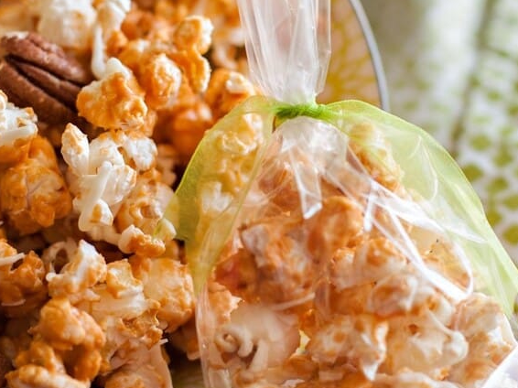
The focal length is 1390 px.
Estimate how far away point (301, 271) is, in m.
0.421
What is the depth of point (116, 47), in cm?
47.5
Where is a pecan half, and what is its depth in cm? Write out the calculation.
Location: (41, 77)
Endpoints: (2, 39), (79, 118)
Apparent size = √((79 - 2)² + (118 - 39)²) = 110 px
True size ≈ 3.7 cm
Distance = focal length × true size / apparent size = 1390 × 3.7 / 110 = 46.8 cm
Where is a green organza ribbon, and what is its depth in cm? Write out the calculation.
Location: (409, 151)
Endpoints: (189, 165), (483, 211)
Apparent size = √((483 - 189)² + (211 - 165)²) = 298 px
True size ≈ 9.8 cm
Distance = focal length × true size / apparent size = 1390 × 9.8 / 298 = 45.7 cm
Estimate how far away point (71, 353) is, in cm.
42.7
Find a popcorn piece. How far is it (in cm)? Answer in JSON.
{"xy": [58, 361], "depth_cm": 42.1}
